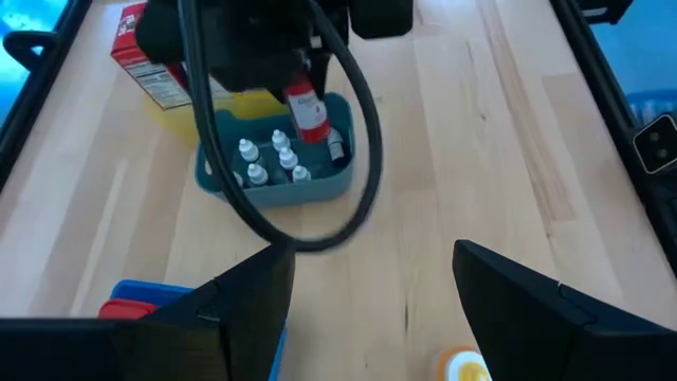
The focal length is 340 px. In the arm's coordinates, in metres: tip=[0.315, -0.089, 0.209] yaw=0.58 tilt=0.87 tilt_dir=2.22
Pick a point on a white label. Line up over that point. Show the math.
White label: pixel (309, 109)
Spot straight below the gripper: (376, 338)
Offset right in the image ≈ -0.049 m
Offset up in the image ≈ 0.174 m
Image right, in the arm's axes = (cos(yaw), sin(yaw)) = (cos(0.58), sin(0.58)) = (0.836, 0.548)
Image up, in the arm's axes = (-sin(yaw), cos(yaw)) = (-0.548, 0.836)
Move = offset right × image right + offset up × image up = -0.049 × (0.836, 0.548) + 0.174 × (-0.548, 0.836) = (-0.136, 0.119) m
Goal = tip + move = (0.315, -0.089) + (-0.136, 0.119) = (0.179, 0.030) m
Length of the move = √((-0.136)² + 0.119²) = 0.181 m
Already lined up (within 0.02 m)? 0.181 ≥ 0.02, so no
